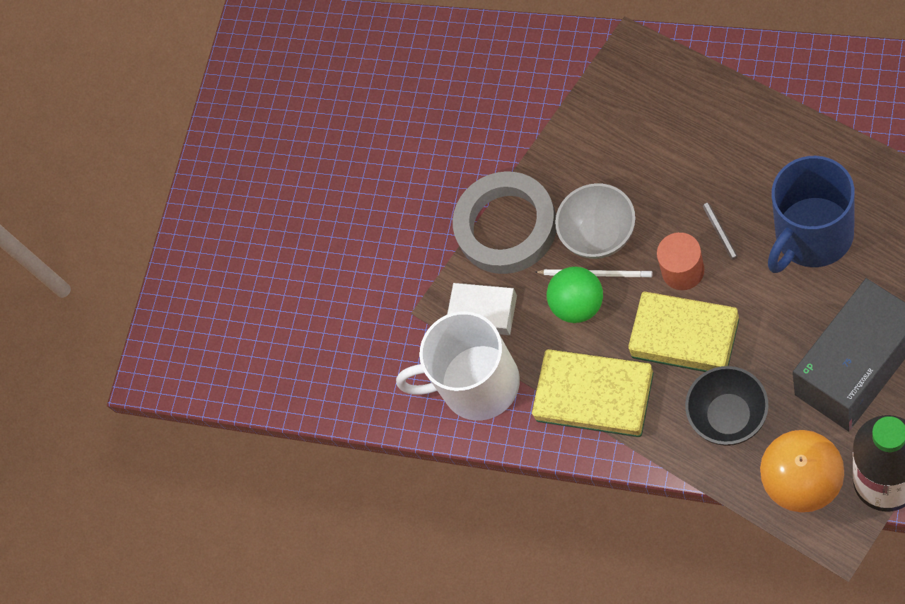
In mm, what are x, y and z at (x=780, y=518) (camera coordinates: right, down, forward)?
(329, 217, 1654)

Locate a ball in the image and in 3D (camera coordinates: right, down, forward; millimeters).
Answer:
(575, 294), at (129, -8, 1729)

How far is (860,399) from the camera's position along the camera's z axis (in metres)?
1.621

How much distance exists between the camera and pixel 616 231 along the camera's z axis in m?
1.805

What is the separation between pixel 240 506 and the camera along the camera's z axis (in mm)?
2723

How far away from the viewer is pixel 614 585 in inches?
99.95

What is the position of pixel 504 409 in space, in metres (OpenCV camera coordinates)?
(0.055, 0.115, 1.758)

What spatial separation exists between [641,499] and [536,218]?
0.891 m

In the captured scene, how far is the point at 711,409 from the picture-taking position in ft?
5.602

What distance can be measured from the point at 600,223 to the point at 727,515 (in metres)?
0.877

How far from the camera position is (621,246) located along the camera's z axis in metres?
1.766

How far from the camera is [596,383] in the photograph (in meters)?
1.723

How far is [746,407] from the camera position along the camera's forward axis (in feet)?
5.577

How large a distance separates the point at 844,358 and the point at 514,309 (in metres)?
0.367

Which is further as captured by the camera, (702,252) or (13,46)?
(13,46)

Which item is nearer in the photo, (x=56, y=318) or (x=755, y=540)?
(x=755, y=540)

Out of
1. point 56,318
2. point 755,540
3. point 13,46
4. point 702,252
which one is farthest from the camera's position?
point 13,46

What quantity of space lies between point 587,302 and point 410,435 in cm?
23.9
